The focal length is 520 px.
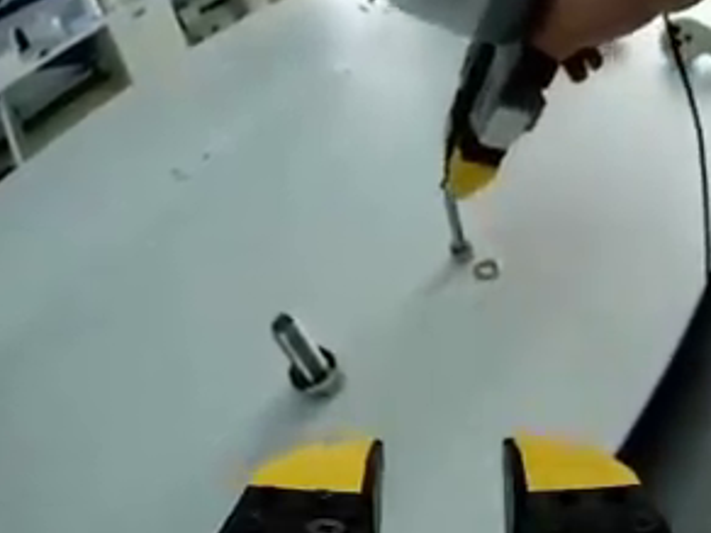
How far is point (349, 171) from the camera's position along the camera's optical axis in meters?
0.538

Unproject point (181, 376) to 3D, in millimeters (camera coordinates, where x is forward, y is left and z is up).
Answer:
(405, 145, -92)

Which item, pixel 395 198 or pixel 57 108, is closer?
pixel 395 198

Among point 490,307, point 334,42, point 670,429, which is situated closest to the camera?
point 670,429

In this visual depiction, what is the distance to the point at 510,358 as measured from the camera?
0.325 metres

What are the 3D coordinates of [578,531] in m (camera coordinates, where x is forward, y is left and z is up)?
(0.073, -0.035, -0.046)

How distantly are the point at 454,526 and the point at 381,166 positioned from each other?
0.366 meters

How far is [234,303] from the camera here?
447 millimetres

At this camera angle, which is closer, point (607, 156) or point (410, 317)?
point (410, 317)

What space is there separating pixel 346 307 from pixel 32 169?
88.5 centimetres

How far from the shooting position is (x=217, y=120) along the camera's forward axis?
0.752 metres

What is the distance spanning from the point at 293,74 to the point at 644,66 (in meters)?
0.535

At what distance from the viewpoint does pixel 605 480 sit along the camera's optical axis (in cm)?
8.5

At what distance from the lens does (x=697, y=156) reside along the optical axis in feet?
1.289

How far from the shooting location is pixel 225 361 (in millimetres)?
403

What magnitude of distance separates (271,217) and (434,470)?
0.315m

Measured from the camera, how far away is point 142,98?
38.37 inches

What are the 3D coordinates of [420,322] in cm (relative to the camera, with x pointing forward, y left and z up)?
(37.1, -4.6, -4.1)

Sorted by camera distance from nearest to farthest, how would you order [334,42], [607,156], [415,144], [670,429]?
[670,429] → [607,156] → [415,144] → [334,42]

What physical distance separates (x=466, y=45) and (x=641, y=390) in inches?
22.93

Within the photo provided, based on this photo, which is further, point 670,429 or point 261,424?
point 261,424

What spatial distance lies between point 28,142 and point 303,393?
16.929 feet

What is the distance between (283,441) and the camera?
0.335 m
